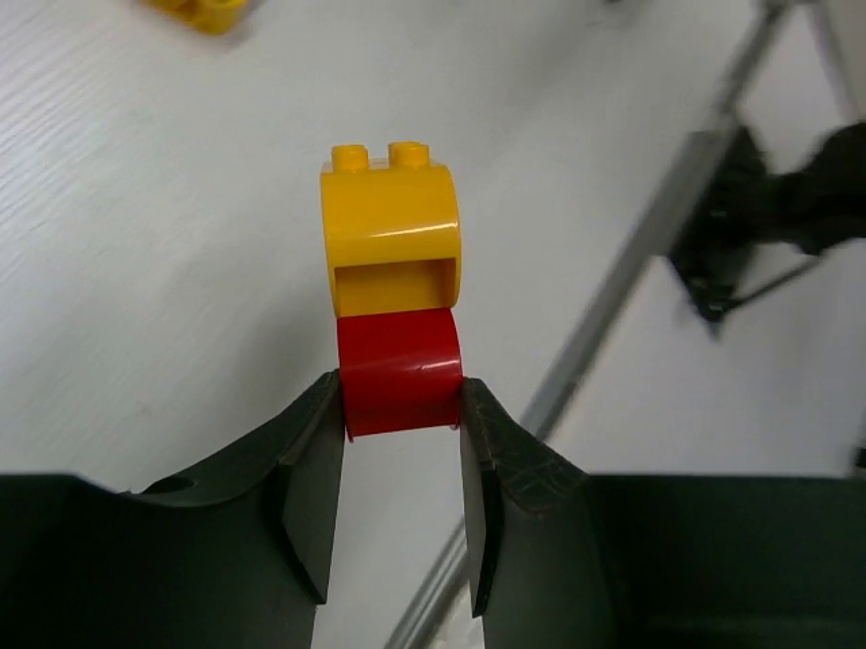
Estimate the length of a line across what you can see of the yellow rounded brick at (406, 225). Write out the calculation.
Physical size ≈ 3.1 cm
Edges: (325, 232), (458, 221)
Apparent size = sqrt((458 - 325)^2 + (232 - 221)^2) = 133 px
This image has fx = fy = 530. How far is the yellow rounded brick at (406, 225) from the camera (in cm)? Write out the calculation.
Depth = focal length * physical size / apparent size = 530 * 3.1 / 133 = 12.4 cm
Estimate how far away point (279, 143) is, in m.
0.284
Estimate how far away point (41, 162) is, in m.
0.229
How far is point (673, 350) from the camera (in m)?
0.478
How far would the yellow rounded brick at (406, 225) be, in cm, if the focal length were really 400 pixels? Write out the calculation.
Depth = focal length * physical size / apparent size = 400 * 3.1 / 133 = 9.3 cm
